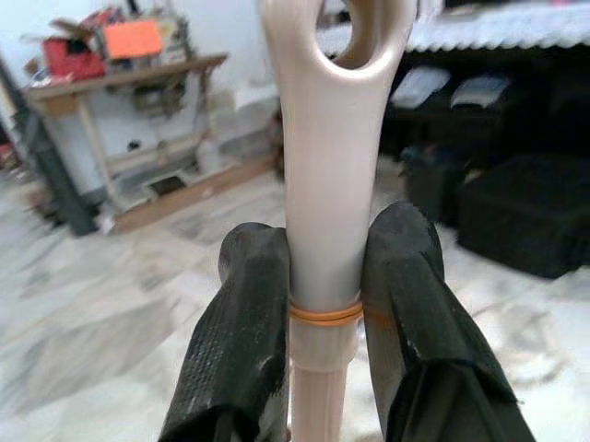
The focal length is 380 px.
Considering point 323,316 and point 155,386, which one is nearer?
point 323,316

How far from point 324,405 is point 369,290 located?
0.192 ft

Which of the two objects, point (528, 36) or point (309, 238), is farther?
point (528, 36)

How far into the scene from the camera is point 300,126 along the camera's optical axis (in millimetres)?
75

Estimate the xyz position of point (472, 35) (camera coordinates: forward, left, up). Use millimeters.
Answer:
(1400, -654, 689)

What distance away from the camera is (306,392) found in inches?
4.56

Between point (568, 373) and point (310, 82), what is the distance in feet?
3.80

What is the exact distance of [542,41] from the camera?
1250 mm

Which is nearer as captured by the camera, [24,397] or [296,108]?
[296,108]

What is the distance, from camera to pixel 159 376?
1073 millimetres

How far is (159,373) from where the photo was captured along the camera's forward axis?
3.551 ft

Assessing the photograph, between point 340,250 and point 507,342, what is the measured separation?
1.13 meters

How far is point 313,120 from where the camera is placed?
0.238 feet

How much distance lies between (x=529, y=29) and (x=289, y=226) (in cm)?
155.8

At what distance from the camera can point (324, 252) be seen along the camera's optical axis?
0.283ft

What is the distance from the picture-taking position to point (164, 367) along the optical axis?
3.600 feet

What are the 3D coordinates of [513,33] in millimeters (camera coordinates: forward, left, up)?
(1306, -751, 648)
